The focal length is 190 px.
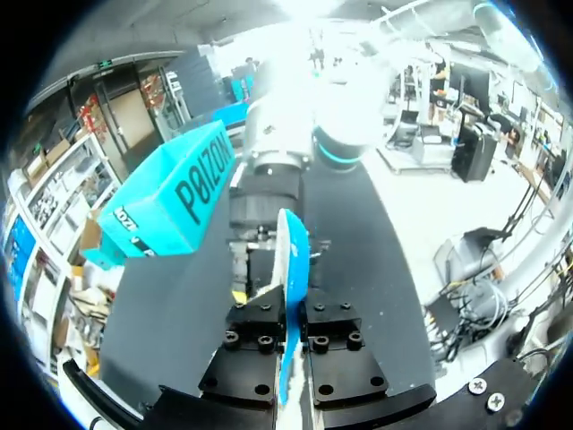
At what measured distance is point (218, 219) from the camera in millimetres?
422

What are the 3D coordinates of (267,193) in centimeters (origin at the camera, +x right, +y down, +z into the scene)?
(-2.7, -2.9, 21.0)

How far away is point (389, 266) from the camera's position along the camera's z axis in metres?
0.279

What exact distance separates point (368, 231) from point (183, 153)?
0.675 metres

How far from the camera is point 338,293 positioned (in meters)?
0.264

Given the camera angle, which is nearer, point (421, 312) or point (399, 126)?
point (421, 312)

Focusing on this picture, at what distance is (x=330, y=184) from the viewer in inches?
17.70

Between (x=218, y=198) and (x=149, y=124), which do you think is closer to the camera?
(x=218, y=198)

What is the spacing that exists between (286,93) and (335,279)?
28.4 cm

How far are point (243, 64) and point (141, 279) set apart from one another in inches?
78.65

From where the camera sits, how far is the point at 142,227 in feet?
0.966

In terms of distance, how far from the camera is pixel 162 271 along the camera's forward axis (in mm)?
331

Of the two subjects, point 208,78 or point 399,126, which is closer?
point 208,78

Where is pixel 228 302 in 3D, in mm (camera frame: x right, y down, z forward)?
(-101, 134, 276)

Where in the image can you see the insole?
(292, 261)

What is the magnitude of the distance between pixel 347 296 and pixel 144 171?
0.700 metres

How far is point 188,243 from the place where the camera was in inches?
13.42

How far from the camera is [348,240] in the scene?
0.330 metres
